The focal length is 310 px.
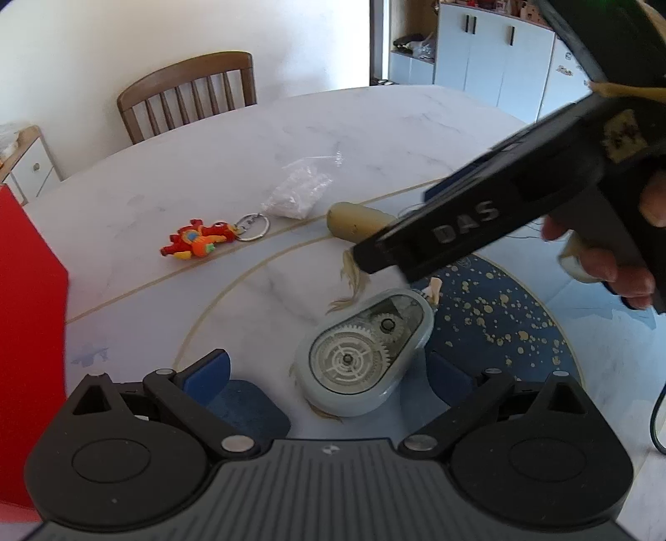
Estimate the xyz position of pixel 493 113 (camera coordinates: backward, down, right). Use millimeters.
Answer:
(-398, -261, 261)

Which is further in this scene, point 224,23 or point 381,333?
point 224,23

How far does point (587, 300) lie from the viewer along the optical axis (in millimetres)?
176

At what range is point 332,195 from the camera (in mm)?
253

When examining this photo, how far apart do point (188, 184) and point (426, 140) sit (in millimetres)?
262

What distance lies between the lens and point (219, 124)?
36.9 cm

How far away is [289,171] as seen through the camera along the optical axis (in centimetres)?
28.0

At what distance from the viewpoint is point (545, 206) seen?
79 millimetres

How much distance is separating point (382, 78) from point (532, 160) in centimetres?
315.7

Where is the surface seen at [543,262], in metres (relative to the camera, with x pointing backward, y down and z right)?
(-0.201, -0.011, 0.166)

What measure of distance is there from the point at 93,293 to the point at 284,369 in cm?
17.2

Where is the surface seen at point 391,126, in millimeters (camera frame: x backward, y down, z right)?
(-343, -184, 75)

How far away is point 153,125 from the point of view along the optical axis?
802 millimetres

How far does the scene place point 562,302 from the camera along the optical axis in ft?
0.579

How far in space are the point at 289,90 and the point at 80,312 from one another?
1.123 m

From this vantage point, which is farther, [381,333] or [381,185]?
[381,185]

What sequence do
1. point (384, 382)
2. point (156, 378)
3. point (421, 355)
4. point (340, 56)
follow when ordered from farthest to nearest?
point (340, 56) → point (421, 355) → point (384, 382) → point (156, 378)

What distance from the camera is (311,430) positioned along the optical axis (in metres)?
0.138

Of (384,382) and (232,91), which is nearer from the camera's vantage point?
(384,382)

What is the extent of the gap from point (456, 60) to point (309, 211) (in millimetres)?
2439

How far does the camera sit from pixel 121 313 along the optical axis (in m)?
0.184

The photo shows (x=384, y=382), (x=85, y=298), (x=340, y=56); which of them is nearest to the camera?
(x=384, y=382)

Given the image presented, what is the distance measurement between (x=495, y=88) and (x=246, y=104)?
1776 millimetres
